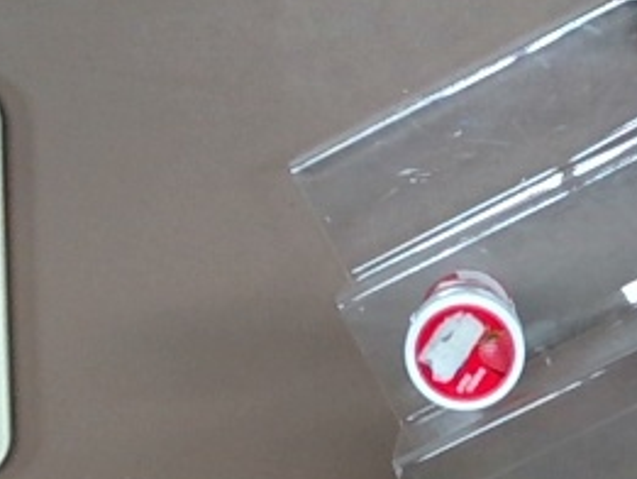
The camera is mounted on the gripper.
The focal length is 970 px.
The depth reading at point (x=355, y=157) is 57 centimeters.
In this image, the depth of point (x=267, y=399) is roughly 60 centimeters.
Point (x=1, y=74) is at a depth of 61 centimeters.
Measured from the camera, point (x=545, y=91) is 54 centimeters away.
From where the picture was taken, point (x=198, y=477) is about 62 centimeters away.
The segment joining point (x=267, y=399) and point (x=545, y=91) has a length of 25 centimeters.
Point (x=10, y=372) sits 63 centimeters from the camera.
